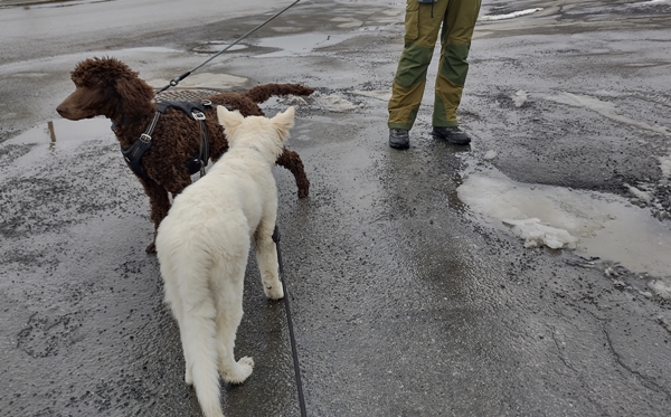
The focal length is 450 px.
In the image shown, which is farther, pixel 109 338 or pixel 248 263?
pixel 248 263

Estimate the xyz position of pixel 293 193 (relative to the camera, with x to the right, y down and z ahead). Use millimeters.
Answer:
(-407, -141, 4414)

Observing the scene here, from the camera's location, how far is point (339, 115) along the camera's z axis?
6152 millimetres

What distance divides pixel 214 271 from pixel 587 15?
1367 centimetres

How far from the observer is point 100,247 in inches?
145

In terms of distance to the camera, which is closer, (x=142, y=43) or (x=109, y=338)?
(x=109, y=338)

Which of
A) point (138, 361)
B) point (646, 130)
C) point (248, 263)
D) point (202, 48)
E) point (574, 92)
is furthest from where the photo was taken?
point (202, 48)

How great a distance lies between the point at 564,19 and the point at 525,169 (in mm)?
9636

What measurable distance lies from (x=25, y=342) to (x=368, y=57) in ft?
25.3

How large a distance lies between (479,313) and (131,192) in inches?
134

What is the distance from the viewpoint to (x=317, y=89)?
7031 millimetres

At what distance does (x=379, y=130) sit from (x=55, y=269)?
3.78 metres

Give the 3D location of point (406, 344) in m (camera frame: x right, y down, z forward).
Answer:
(0.42, 0.80, 2.67)

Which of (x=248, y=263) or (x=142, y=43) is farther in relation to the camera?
(x=142, y=43)

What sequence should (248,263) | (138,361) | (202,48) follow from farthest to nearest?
(202,48)
(248,263)
(138,361)

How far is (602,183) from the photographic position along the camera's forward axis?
4246mm

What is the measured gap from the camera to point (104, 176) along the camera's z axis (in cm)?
474

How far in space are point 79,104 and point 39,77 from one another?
6.39m

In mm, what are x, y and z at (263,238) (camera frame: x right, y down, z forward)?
(-462, 193, 2910)

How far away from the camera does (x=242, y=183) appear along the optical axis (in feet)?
8.59

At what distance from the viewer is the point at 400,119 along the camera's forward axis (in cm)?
520

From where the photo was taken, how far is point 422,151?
511 cm

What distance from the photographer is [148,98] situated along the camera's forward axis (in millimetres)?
3133
